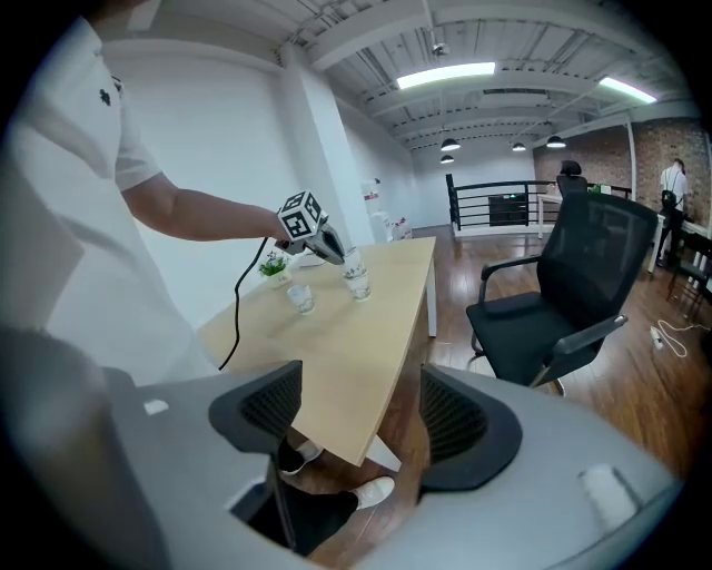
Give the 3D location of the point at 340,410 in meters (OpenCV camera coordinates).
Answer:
(-0.029, 0.212, 0.240)

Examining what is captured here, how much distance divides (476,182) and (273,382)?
6377 mm

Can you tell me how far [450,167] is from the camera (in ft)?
14.042

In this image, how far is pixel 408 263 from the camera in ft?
2.216

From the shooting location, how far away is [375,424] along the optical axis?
0.207m

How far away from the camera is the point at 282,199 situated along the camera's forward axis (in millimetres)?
1160

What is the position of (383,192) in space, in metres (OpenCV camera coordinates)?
(0.471, -1.712, 2.927)

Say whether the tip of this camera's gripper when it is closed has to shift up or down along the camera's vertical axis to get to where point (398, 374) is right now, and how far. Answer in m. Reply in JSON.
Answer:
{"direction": "down", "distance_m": 0.113}

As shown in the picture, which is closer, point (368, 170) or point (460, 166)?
point (368, 170)

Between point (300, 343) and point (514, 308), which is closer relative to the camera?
point (300, 343)

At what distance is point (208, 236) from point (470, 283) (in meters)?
2.036

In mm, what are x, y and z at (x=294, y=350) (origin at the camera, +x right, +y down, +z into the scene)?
(-164, 172, 398)

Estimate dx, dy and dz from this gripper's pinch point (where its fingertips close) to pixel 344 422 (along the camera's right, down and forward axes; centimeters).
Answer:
(-1.5, 16.7, 11.4)

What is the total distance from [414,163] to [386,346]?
20.157ft

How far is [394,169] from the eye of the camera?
11.557 feet

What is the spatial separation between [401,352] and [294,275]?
2.642 ft

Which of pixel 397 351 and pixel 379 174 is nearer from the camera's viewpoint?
pixel 397 351

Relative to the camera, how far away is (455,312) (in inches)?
52.77

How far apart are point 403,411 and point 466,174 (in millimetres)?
6164

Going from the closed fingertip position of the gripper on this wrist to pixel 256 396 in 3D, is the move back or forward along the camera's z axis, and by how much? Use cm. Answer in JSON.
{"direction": "back", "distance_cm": 5.4}

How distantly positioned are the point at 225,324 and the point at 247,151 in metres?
1.143

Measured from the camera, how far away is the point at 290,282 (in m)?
0.866

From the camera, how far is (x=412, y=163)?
4787 mm

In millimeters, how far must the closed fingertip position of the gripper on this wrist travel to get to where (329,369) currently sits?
256

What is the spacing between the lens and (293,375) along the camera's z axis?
81mm

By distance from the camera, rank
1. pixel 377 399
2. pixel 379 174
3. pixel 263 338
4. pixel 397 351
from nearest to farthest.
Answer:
pixel 377 399
pixel 397 351
pixel 263 338
pixel 379 174

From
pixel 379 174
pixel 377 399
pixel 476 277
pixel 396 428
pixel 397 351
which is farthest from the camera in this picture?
pixel 379 174
